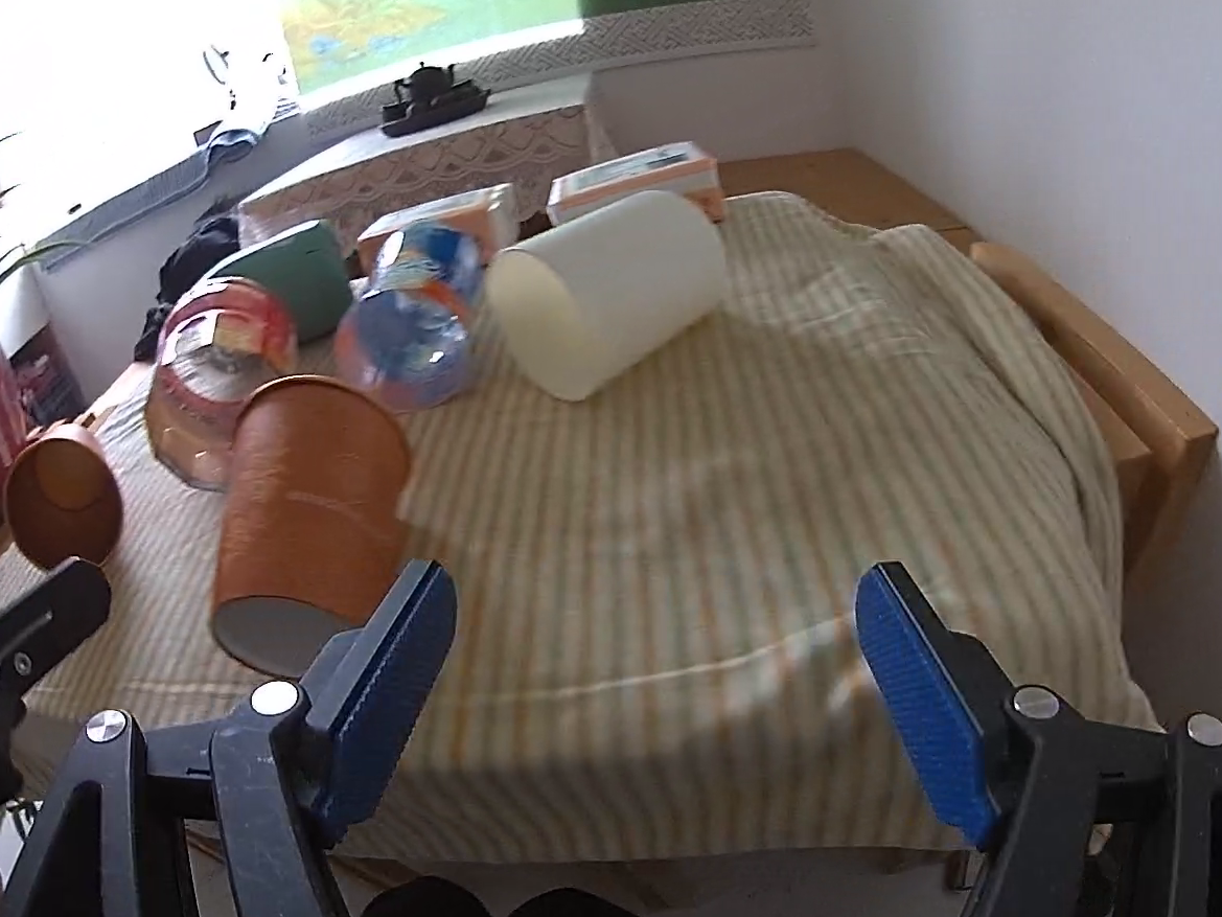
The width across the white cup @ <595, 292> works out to 0.068 meters.
